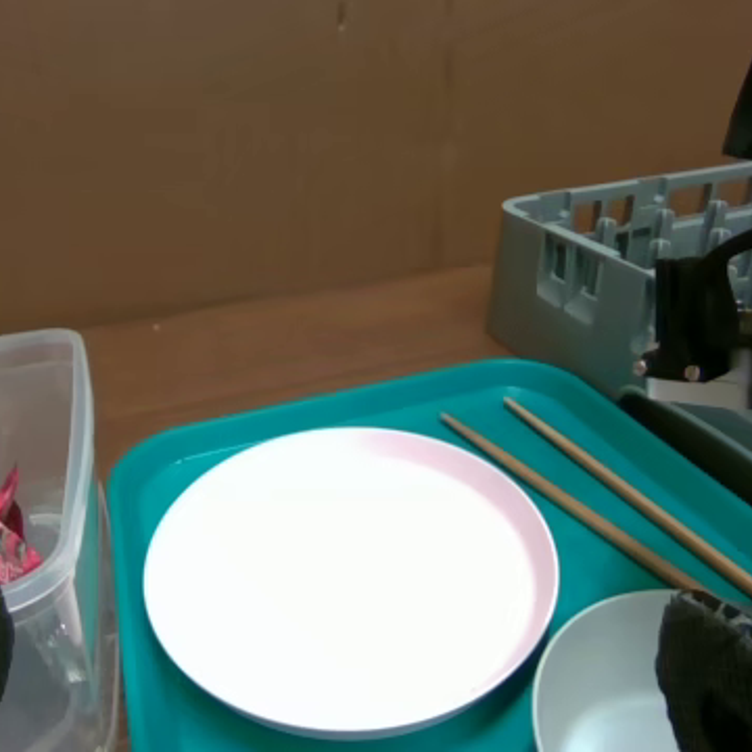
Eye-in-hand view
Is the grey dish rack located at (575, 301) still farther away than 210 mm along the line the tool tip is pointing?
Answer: yes
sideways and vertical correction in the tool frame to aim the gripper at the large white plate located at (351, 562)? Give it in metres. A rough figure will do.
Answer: right by 0.01 m, down by 0.15 m
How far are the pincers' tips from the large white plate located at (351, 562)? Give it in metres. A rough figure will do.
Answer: approximately 0.23 m
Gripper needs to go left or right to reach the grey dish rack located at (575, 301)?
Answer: right
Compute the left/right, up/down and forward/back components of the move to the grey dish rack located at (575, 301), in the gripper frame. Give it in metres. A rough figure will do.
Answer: right by 0.16 m, down by 0.08 m, forward by 0.35 m
